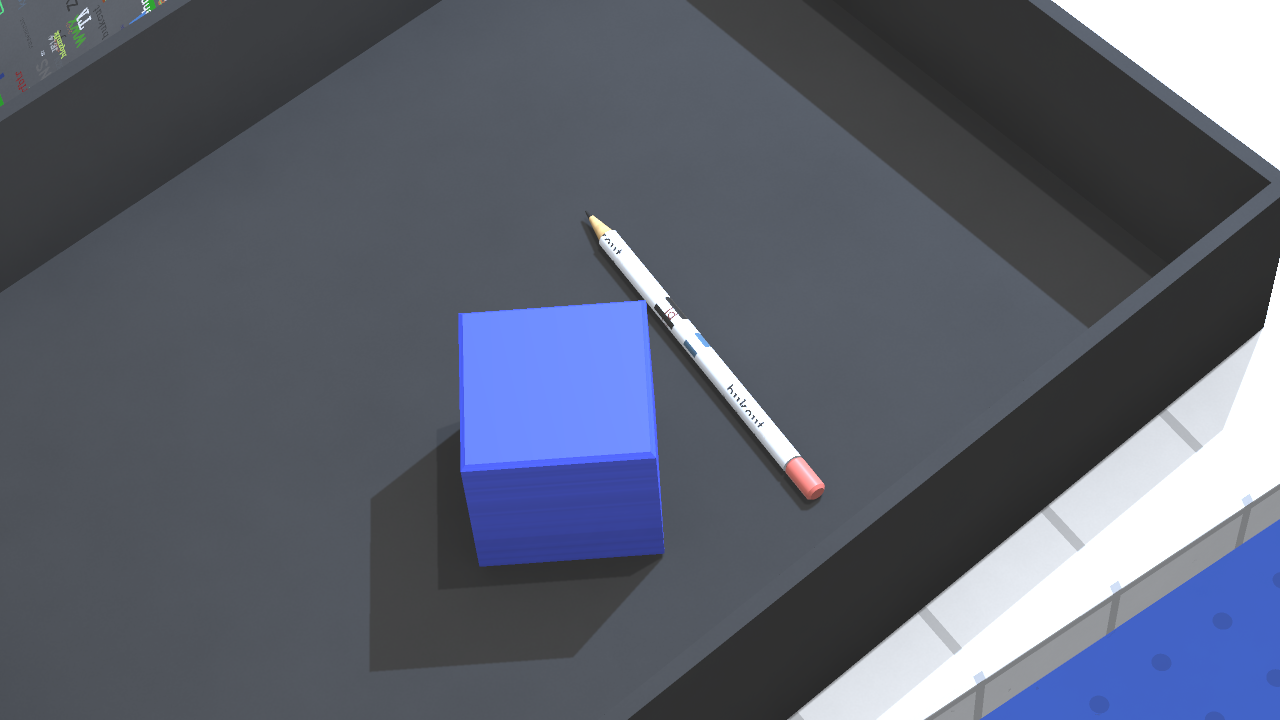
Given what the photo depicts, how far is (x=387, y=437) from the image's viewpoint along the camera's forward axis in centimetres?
87.8

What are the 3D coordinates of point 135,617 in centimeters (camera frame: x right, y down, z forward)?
(-15.6, 7.9, 84.5)

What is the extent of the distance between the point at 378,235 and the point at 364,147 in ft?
0.129

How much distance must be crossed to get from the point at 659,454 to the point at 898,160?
0.466 feet

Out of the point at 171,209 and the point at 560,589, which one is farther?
the point at 171,209

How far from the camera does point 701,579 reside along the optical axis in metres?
0.842

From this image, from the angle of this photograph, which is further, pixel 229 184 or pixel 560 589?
pixel 229 184

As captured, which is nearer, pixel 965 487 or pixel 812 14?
pixel 965 487

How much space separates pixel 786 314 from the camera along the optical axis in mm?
897

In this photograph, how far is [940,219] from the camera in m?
0.916

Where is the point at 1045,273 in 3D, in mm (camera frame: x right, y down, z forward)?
(133, -28, 901)

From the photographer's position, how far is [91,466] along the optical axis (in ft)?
2.879

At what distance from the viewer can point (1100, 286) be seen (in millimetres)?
897

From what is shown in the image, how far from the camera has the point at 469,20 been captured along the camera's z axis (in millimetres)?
978

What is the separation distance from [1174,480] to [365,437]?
0.256 metres

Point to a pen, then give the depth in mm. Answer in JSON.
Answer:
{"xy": [709, 361], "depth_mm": 880}

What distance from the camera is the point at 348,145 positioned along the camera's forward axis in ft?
3.110
